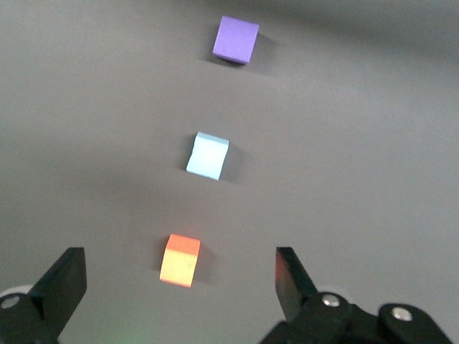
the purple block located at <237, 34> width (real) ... 0.060 m.
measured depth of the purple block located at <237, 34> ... 0.517 m.
